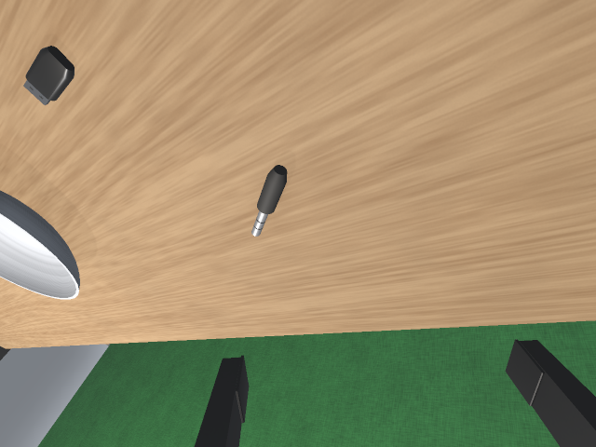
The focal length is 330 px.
(1) Estimate how far from the lens the plug located at [269, 196] is. Use millimetres. Return JSON.
Solution: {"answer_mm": 195}
(2) I'd like the distance from the camera to the spot at [233, 144]. Use millimetres. Return JSON.
Solution: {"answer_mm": 191}
(3) Roughly how far is the bowl located at [32, 256] from the spot at [232, 169] in the actual scene? Use millimetres. Return JSON.
Solution: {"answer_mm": 328}
(4) Which of the bowl located at [32, 256] or the spot at [297, 64] is the shorter distance from the camera? Return JSON.
Solution: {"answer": "spot at [297, 64]"}
(5) What distance is the spot at [224, 59] from the camera at? Use millimetres. Return JSON.
Solution: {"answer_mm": 156}
(6) Judging from the image, how far is the plug located at [269, 196] from the spot at [98, 417]? Use millimetres. Return JSON.
Solution: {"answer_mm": 1113}
(7) Is the spot at [98, 417] out past 2000 millimetres from the camera? Return JSON.
Solution: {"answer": false}
